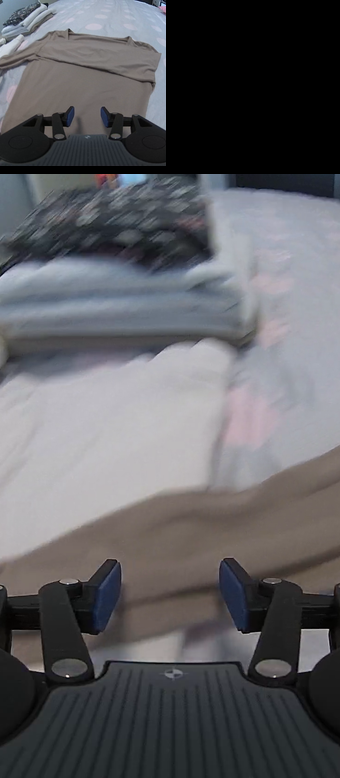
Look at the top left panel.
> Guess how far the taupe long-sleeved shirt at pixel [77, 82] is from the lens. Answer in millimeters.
approx. 240 millimeters
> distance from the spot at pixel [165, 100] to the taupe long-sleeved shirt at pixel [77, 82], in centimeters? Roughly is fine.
approx. 24 centimeters
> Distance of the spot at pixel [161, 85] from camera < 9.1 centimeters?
nope
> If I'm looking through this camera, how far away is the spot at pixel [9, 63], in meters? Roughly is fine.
approx. 0.32 meters
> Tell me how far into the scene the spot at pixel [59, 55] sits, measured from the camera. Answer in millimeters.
approx. 291 millimeters
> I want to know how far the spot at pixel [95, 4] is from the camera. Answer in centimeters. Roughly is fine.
approx. 61 centimeters
